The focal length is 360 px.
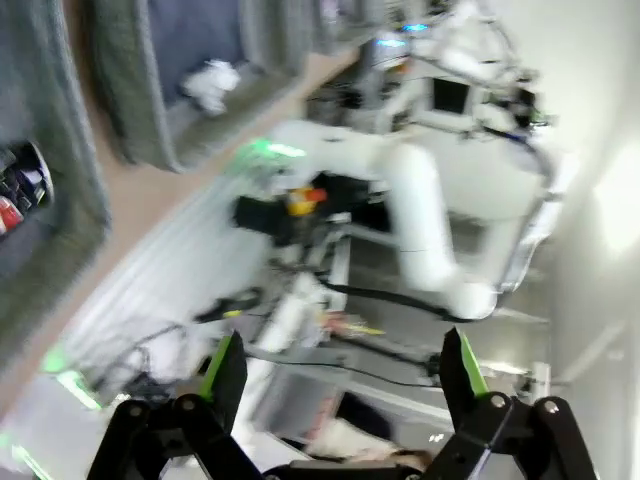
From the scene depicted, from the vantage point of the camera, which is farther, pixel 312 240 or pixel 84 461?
pixel 312 240

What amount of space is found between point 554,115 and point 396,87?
1905 mm

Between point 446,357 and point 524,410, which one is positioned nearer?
point 524,410

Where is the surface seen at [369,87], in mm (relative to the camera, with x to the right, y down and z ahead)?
(234, -826, 1773)

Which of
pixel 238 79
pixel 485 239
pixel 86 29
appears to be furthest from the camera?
pixel 485 239

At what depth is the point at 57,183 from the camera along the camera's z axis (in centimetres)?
22.9

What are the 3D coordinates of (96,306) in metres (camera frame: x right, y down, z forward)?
(-0.354, 0.095, 0.480)

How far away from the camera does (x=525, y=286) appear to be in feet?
10.942

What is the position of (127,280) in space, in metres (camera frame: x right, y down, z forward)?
(-0.327, 0.059, 0.539)

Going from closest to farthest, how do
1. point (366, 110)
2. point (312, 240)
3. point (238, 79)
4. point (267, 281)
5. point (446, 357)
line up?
point (446, 357)
point (238, 79)
point (267, 281)
point (312, 240)
point (366, 110)

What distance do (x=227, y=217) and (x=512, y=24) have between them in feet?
10.102

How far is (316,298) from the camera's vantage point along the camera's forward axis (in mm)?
1201

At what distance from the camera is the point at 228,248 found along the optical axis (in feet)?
2.744

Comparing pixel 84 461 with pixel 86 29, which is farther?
pixel 84 461

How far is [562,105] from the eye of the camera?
2687 millimetres

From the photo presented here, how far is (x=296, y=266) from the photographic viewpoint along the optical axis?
1.102 metres

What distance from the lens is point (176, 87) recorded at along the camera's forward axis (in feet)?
1.137

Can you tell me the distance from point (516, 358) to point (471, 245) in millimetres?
1250

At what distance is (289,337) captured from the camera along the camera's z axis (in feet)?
3.441

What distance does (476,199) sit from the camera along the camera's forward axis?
371.9 cm

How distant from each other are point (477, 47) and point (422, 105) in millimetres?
1274

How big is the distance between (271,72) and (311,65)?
8.27 inches

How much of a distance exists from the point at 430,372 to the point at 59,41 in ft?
5.278
